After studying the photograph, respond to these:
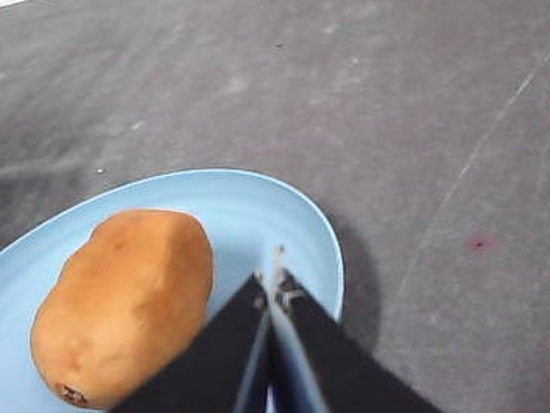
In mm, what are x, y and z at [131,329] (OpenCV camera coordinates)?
(-52, 44, 258)

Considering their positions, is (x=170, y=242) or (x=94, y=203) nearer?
(x=170, y=242)

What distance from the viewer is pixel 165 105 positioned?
1.654 feet

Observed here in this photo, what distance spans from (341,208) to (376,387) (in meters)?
0.264

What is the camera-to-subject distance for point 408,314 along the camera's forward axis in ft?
0.940

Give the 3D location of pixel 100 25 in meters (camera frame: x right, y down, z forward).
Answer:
(-0.174, -0.181, 0.690)

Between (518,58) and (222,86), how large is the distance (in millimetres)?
204

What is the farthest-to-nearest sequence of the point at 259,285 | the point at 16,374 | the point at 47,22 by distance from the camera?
the point at 47,22 > the point at 16,374 > the point at 259,285

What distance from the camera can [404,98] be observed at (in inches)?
16.24

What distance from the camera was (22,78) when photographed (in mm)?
640

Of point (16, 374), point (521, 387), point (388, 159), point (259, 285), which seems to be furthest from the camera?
point (388, 159)

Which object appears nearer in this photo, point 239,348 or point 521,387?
point 239,348

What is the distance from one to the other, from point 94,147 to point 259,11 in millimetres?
199

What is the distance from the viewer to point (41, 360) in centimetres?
26.3

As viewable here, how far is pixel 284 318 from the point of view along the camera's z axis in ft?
0.358

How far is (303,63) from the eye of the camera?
1.613 ft

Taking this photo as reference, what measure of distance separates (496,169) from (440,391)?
0.127 meters

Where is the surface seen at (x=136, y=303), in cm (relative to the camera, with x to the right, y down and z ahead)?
(-5.1, 3.5, 26.2)

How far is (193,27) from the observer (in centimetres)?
60.9

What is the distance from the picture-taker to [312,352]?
0.321 feet

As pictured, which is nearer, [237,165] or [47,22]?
[237,165]

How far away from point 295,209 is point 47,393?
0.134m

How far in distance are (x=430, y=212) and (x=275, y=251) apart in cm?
7.5
